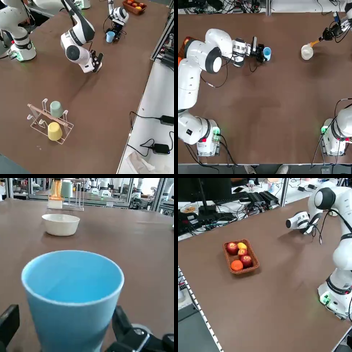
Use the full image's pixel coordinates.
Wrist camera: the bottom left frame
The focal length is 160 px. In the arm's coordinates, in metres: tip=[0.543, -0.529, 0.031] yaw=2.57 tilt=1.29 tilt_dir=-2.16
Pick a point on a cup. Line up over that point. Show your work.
Cup: pixel (72, 294)
Spot straight below the gripper: (66, 307)
Gap right in the image ≈ 0.004 m
Gap up in the image ≈ 0.005 m
Image right, in the arm's axes = (cos(yaw), sin(yaw)) = (cos(2.57), sin(2.57)) = (-0.841, 0.541)
Image up, in the arm's axes = (-sin(yaw), cos(yaw)) = (-0.541, -0.841)
Move = gap right * image right + gap up * image up = 0.004 * (-0.841, 0.541) + 0.005 * (-0.541, -0.841) = (-0.006, -0.002) m
Goal = tip + move = (0.543, -0.529) + (-0.006, -0.002) = (0.537, -0.531) m
Distance to move = sqrt((-0.006)^2 + (-0.002)^2) = 0.006 m
Lined up before the move (within 0.02 m)? 0.006 < 0.02, so yes
